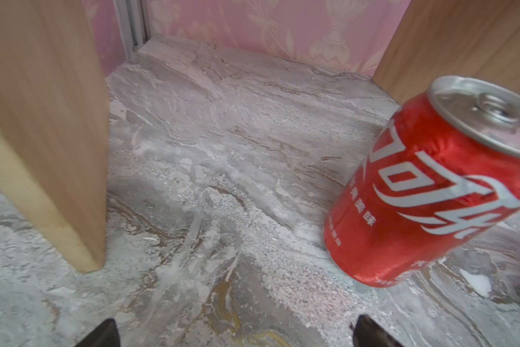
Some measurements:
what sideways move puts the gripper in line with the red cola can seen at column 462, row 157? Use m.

That's 0.087 metres to the right.

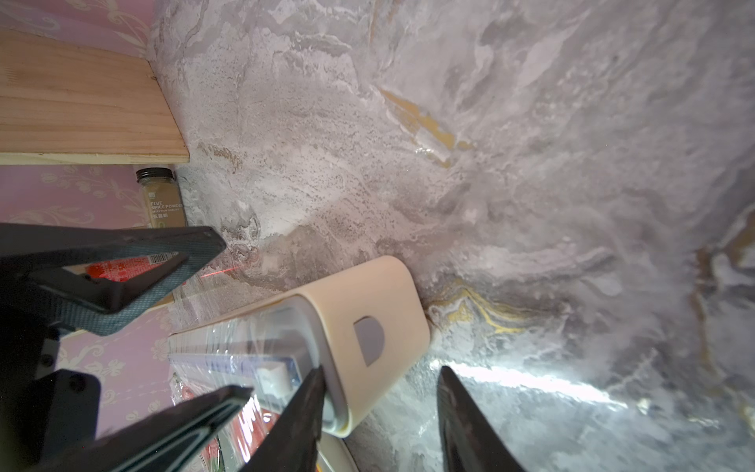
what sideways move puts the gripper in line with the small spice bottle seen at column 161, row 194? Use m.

That's 0.321 metres to the left.

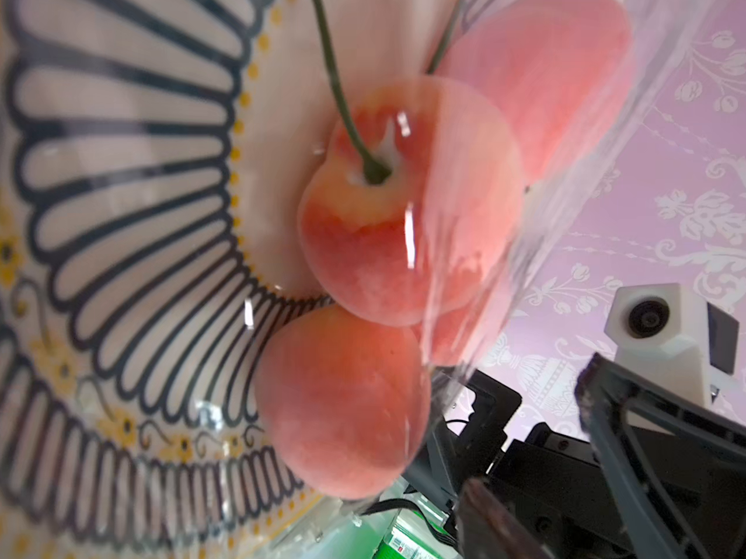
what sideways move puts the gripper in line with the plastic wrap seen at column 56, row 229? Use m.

That's 0.035 metres to the left.

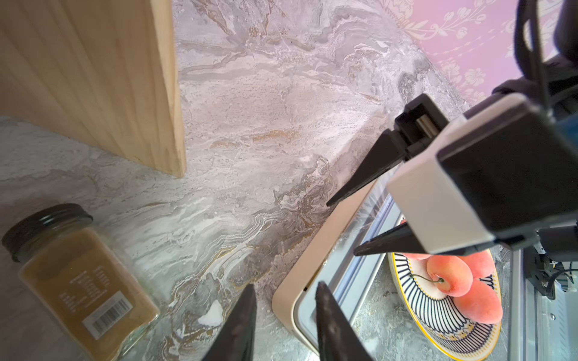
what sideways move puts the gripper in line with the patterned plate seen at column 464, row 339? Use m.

That's 0.229 metres to the right.

